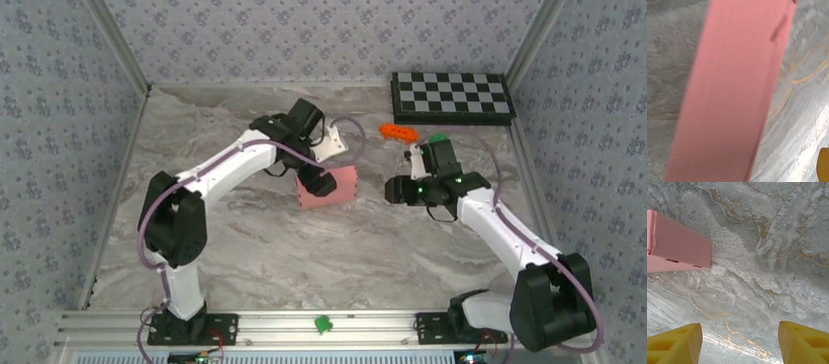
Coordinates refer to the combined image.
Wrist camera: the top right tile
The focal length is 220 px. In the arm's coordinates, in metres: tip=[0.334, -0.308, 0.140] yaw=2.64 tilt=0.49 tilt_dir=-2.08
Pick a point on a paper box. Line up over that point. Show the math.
Paper box: pixel (733, 95)
Going straight down, the gripper lands at: (724, 150)
Offset right in the image ≈ 0.004 m
Offset up in the image ≈ 0.027 m
Image right, in the arm's axes = (cos(yaw), sin(yaw)) = (cos(2.64), sin(2.64)) = (-0.877, 0.481)
Image up, in the arm's axes = (-sin(yaw), cos(yaw)) = (-0.481, -0.877)
Move = offset right × image right + offset up × image up = 0.004 × (-0.877, 0.481) + 0.027 × (-0.481, -0.877) = (-0.016, -0.022) m
New position = tip + move = (0.334, -0.308) + (-0.016, -0.022) = (0.318, -0.330) m
Length of the move = √((-0.016)² + (-0.022)²) = 0.027 m
Already lined up (within 0.02 m)? 0.027 ≥ 0.02, so no
